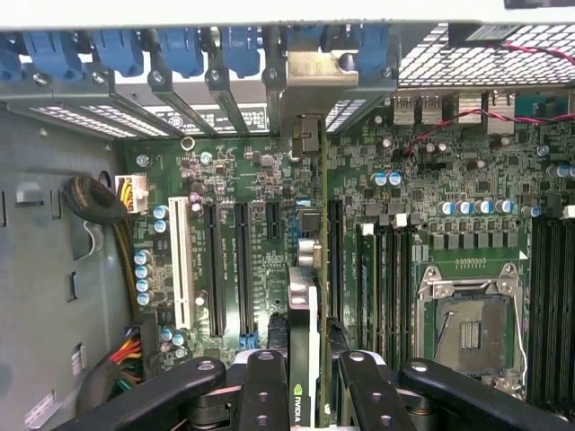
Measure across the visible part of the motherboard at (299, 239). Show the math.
Real span ~ 28.1 cm
Edge pixels: (134, 226), (533, 258)
Span in the image = sqrt((533 - 134)**2 + (258 - 226)**2) = 400 px
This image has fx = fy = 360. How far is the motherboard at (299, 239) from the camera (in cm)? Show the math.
Distance = focal length * real span / span in the image = 360 * 28.1 / 400 = 25.3 cm
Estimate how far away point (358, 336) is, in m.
0.248
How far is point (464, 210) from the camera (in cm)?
23.5
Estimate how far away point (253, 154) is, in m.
0.236
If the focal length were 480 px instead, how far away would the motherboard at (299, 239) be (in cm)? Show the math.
Distance = focal length * real span / span in the image = 480 * 28.1 / 400 = 33.7 cm
